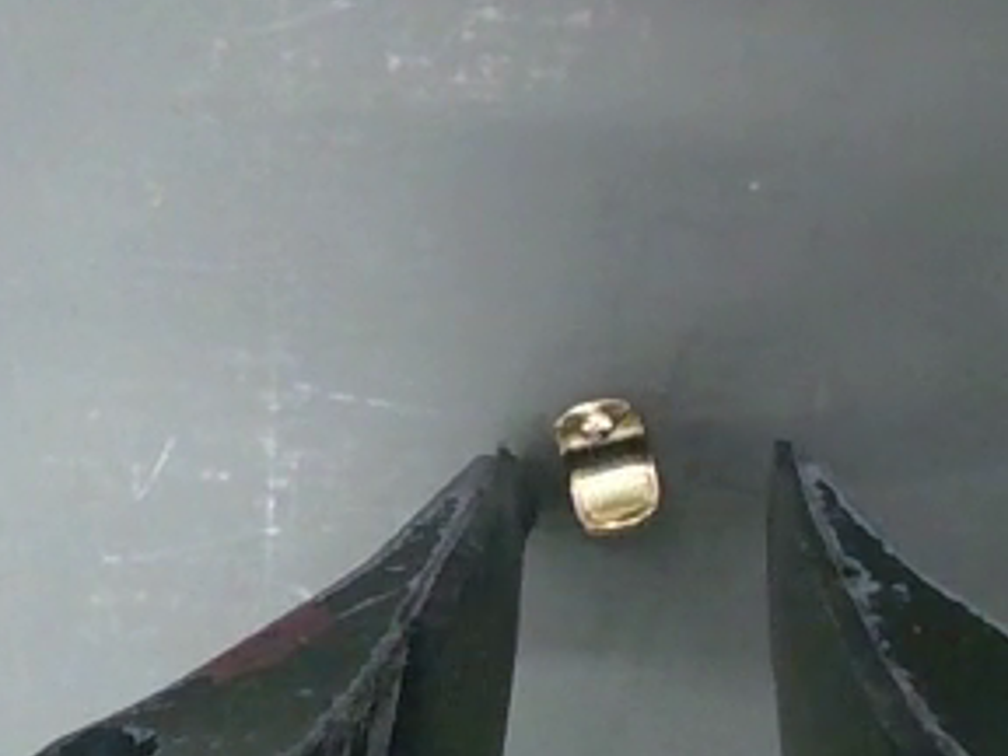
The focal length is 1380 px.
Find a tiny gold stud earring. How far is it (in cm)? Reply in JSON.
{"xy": [596, 435], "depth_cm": 14.9}
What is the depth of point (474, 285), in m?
0.146
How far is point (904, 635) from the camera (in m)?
0.094
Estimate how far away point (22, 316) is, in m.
0.145
